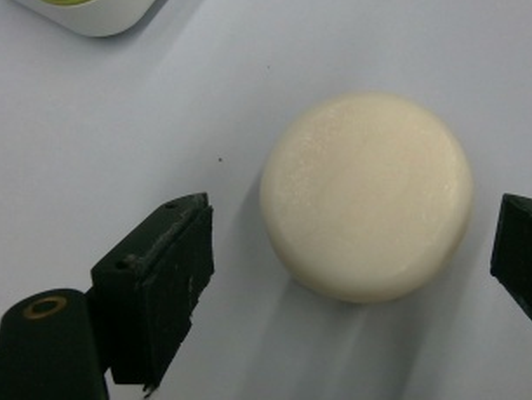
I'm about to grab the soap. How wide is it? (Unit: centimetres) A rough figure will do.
6
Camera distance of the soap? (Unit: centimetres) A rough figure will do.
11
